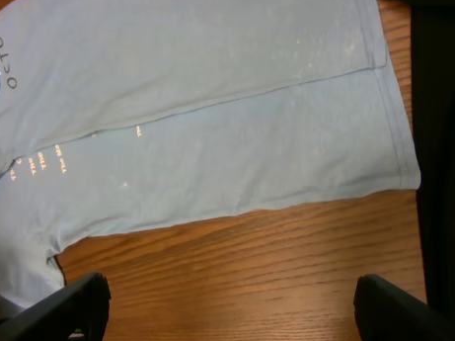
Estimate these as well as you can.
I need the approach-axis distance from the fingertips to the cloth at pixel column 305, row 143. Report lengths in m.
0.215 m
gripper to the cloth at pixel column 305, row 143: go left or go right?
right
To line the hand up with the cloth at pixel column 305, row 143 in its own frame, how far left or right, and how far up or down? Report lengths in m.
right: 0.069 m, down: 0.030 m
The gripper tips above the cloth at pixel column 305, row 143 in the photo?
no
